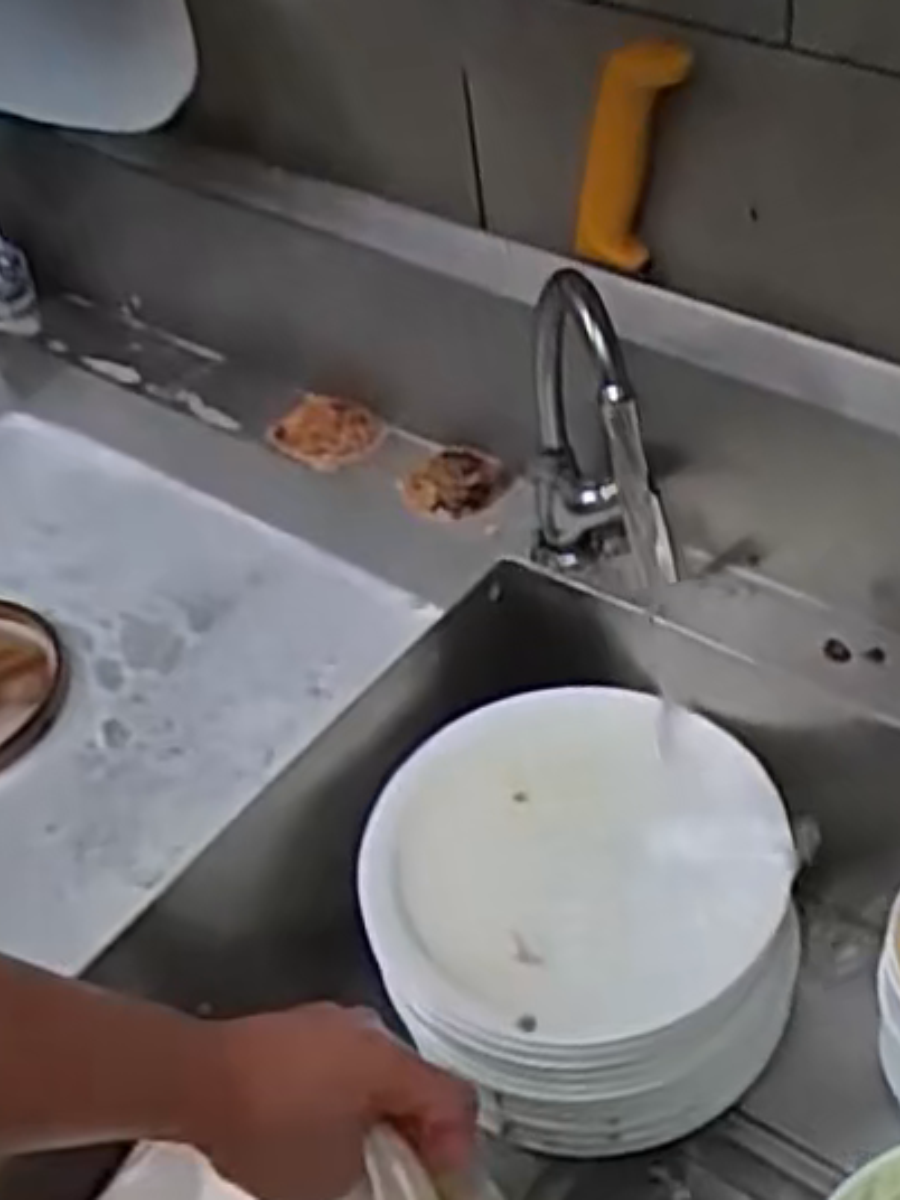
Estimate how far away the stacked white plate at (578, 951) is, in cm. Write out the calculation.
Opposite edges: (578, 687), (578, 1159)
True span ≈ 27.6 cm
Span in the image = 1159 − 687 = 472 px
Focal length ≈ 1410 px
Depth = focal length × true span ÷ span in the image = 1410 × 27.6 ÷ 472 = 82.4 cm
